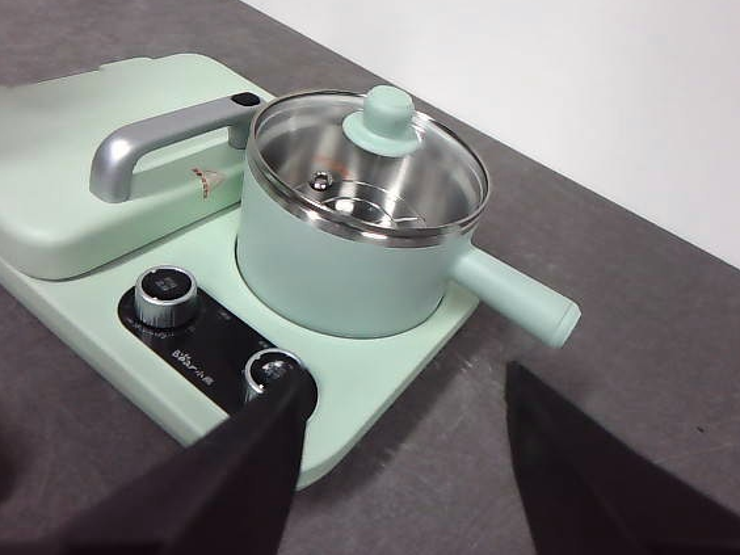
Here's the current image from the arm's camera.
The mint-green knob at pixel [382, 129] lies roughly 25.6 cm from the fingertips.
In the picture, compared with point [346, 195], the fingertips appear lower.
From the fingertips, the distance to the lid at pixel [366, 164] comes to 29.4 cm.
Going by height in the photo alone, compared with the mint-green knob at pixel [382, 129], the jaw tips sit lower.
